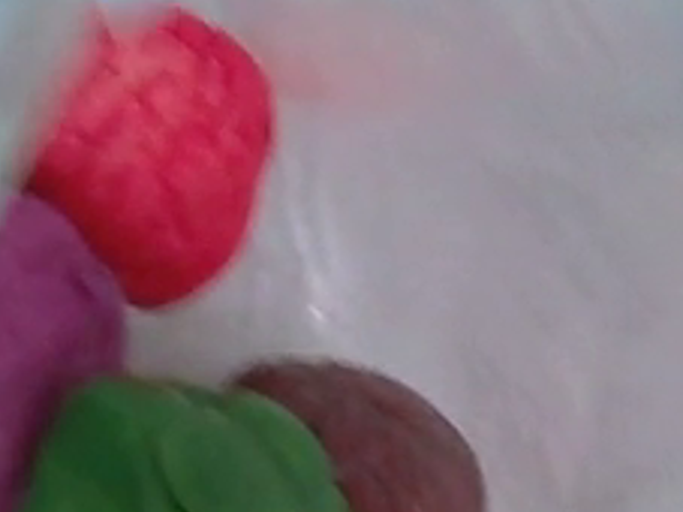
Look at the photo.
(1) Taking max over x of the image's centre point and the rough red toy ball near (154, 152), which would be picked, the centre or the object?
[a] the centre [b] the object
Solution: a
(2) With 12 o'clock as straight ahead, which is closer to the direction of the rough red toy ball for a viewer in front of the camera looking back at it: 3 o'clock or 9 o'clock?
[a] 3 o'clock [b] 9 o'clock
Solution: a
